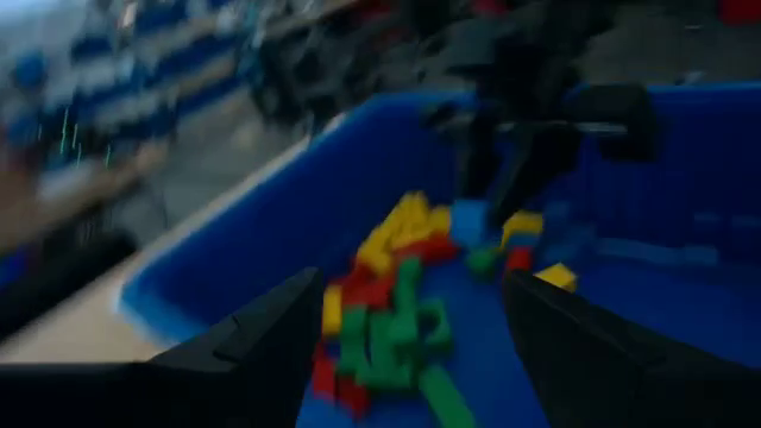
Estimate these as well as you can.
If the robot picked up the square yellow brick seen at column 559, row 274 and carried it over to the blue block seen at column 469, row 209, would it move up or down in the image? up
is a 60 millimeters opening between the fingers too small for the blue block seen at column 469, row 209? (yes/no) no
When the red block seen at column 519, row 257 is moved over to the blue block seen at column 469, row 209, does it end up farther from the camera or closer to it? closer
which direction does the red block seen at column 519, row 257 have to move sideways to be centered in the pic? left
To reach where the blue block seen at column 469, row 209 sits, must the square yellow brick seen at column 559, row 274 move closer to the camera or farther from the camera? closer
